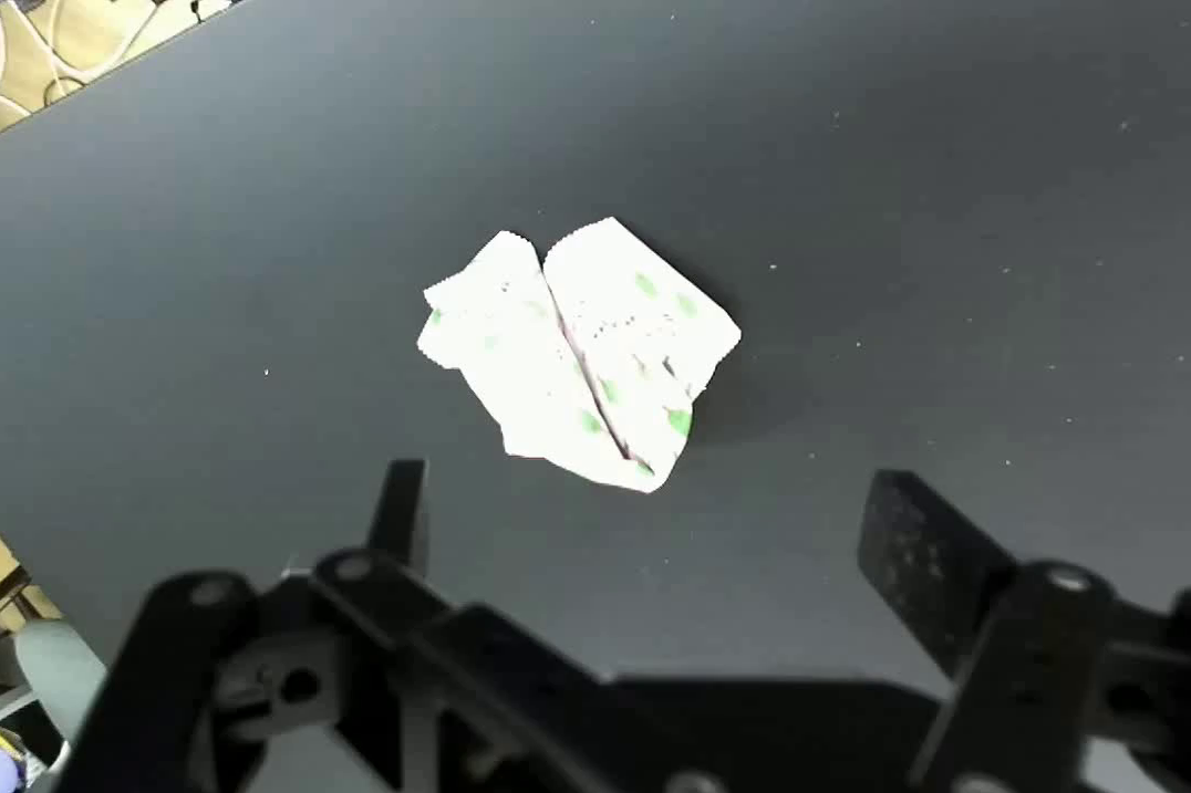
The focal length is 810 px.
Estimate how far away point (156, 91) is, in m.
0.451
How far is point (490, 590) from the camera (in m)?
0.584
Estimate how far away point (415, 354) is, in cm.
49.3
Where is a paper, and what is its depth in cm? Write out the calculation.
Location: (584, 341)
Edges: (471, 261), (686, 440)
Size in the image = √((686 - 471)² + (440 - 261)²) = 280 px
Physical size ≈ 14.8 cm
Depth = focal length · physical size / size in the image = 810 · 14.8 / 280 = 42.8 cm
